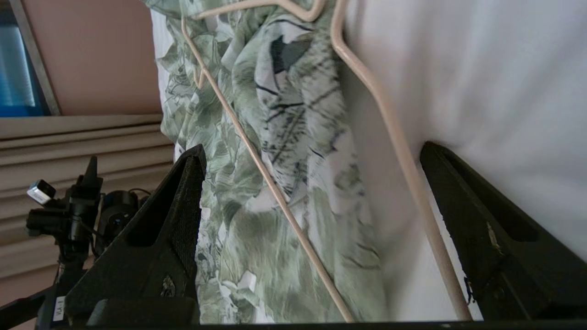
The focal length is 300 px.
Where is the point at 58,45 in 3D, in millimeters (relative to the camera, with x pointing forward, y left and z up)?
(1368, 1111, 573)

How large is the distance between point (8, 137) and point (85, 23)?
623 millimetres

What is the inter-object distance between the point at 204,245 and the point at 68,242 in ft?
1.389

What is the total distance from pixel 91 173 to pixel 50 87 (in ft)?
3.704

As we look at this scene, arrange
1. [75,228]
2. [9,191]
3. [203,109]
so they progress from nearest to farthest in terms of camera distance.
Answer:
[203,109] → [75,228] → [9,191]

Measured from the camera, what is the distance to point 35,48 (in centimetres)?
133.1

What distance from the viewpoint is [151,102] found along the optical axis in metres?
1.667

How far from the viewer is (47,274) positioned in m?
1.467

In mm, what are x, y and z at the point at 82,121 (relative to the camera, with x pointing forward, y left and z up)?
(1436, 1043, 225)

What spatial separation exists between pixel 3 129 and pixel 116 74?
1.750 ft

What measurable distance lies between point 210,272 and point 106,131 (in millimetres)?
1389

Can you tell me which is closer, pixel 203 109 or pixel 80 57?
pixel 203 109

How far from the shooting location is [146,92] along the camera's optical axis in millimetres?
1628

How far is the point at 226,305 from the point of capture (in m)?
0.391

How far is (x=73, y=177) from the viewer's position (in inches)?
55.80

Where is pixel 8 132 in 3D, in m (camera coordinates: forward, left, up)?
(1.295, 1.272, 0.154)

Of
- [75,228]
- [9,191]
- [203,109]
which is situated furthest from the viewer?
[9,191]

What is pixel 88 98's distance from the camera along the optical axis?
1522 millimetres

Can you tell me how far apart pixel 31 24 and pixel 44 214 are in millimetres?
1172

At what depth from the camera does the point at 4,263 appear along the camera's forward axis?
1376 mm

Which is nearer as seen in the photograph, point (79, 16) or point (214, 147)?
point (214, 147)

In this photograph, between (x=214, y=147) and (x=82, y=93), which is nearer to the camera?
(x=214, y=147)

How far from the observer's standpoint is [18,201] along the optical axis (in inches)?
52.97
